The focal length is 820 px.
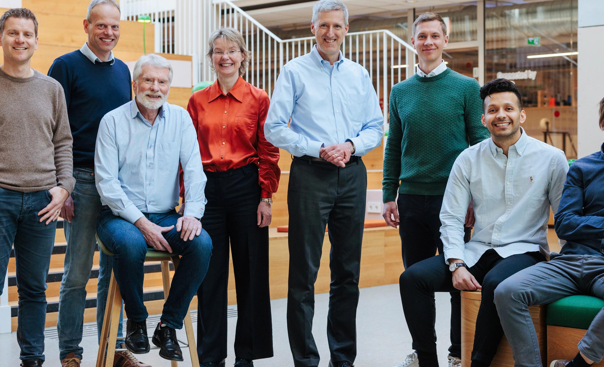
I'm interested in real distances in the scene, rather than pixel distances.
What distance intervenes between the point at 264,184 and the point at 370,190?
3.73 m

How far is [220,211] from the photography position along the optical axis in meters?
3.50

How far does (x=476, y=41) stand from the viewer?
11.2m

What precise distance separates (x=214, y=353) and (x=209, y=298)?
0.24 m

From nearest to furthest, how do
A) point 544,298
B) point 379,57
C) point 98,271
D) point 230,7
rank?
point 544,298, point 98,271, point 379,57, point 230,7

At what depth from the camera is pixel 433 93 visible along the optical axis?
3.41m

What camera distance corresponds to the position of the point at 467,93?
3.39 metres

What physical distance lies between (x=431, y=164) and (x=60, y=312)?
1.70 metres

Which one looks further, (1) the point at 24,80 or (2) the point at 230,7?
(2) the point at 230,7

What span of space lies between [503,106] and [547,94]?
823cm

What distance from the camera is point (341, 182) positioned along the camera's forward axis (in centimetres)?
335

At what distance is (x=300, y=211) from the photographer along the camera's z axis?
131 inches

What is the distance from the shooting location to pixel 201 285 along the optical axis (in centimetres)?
357

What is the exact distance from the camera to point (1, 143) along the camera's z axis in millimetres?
3148

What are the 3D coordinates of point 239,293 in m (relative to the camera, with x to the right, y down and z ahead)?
(-0.27, 0.48, 3.55)

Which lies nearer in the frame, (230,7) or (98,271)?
(98,271)

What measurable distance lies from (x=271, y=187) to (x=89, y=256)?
0.83 meters

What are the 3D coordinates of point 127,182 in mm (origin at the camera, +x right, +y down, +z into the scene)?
(-706, -5, 3335)

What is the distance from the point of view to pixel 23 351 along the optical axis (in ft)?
10.9

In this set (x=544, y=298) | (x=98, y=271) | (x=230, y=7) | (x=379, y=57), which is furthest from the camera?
(x=230, y=7)

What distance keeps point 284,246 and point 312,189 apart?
2533mm

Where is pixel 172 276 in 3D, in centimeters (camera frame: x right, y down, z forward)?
(-86, 62, 544)

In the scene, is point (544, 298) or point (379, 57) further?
point (379, 57)
